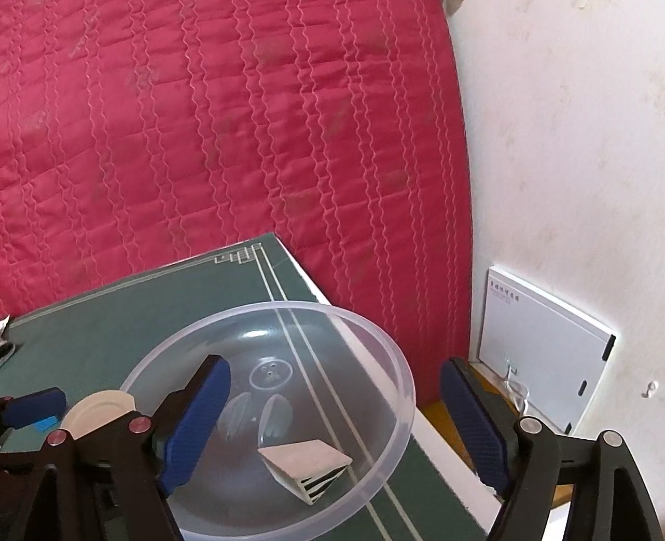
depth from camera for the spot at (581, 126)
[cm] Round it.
41 cm
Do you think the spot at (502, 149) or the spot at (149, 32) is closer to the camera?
the spot at (149, 32)
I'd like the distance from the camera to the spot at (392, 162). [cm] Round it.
64 cm
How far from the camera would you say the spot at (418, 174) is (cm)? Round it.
67 cm
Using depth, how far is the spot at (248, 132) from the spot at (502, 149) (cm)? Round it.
55 cm
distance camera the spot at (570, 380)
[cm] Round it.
56 cm
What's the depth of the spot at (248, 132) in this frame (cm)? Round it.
53 cm
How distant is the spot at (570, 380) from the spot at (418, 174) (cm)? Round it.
60 cm
